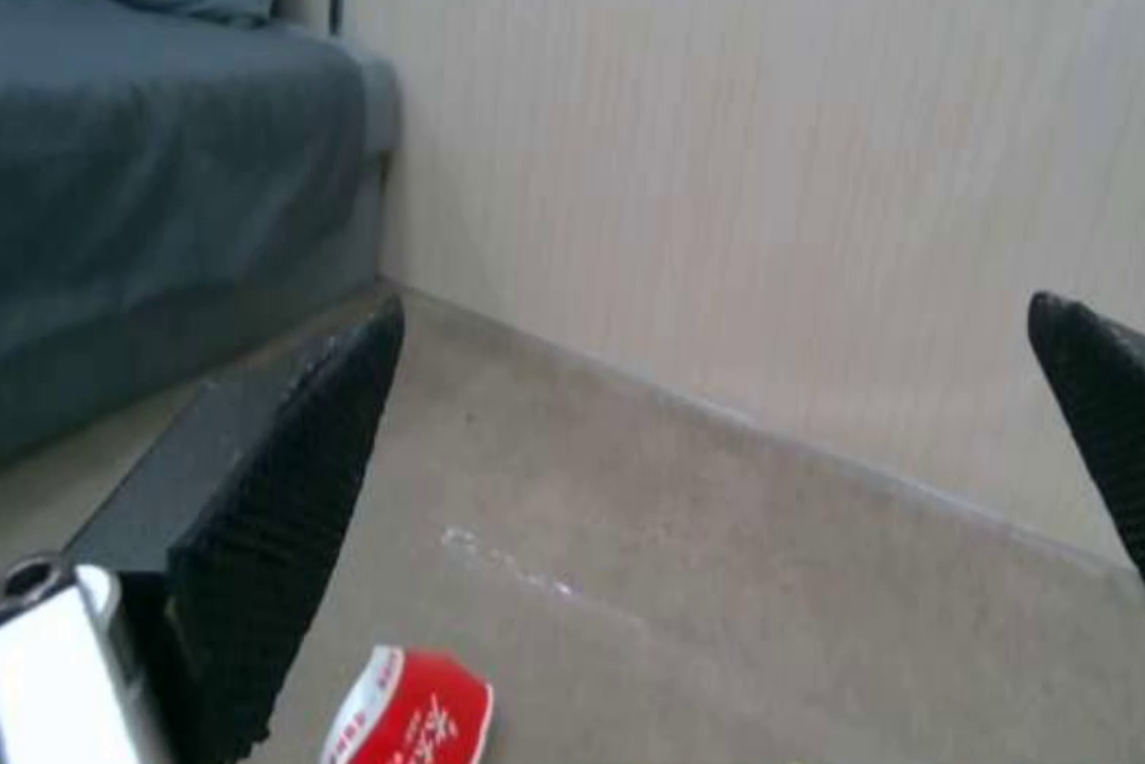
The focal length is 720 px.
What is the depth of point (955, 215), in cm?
91.5
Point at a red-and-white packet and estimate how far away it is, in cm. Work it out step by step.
Position in the image: (407, 728)
Endpoints: (329, 729), (480, 761)
Apparent size = sqrt((480 - 329)^2 + (761 - 729)^2) = 154 px
Actual size ≈ 11.0 cm
Depth = focal length * actual size / apparent size = 720 * 11.0 / 154 = 51.4 cm
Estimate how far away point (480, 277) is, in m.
1.150
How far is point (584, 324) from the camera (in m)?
1.118
